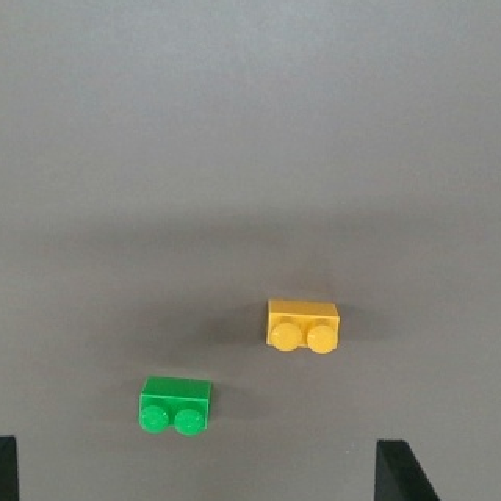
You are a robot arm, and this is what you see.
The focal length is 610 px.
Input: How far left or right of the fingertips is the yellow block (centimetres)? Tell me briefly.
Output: For the yellow block: 6.2 cm to the right.
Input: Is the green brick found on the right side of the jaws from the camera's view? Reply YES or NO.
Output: NO.
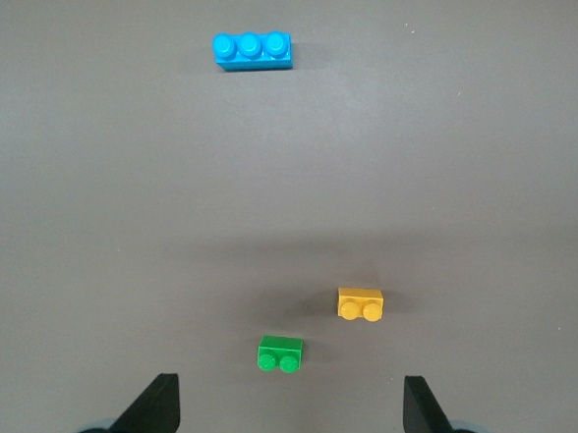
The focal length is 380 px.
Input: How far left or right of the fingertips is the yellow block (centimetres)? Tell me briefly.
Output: For the yellow block: 6.5 cm to the right.
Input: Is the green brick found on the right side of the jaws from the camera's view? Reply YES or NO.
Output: NO.
